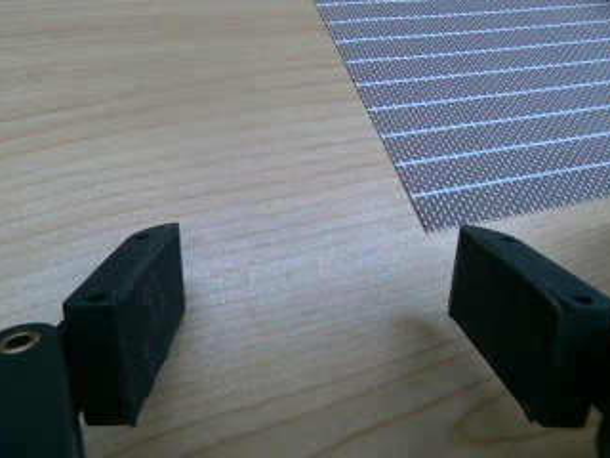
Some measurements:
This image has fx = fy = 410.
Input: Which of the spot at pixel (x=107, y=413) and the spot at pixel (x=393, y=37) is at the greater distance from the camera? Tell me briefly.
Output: The spot at pixel (x=393, y=37) sits farther back.
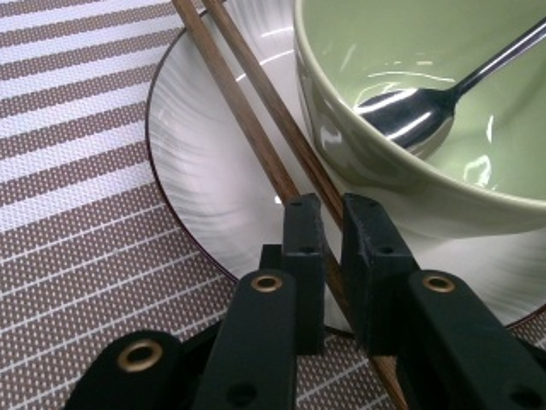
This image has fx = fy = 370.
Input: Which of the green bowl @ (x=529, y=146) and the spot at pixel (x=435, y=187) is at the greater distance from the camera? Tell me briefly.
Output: The green bowl @ (x=529, y=146) sits farther back.
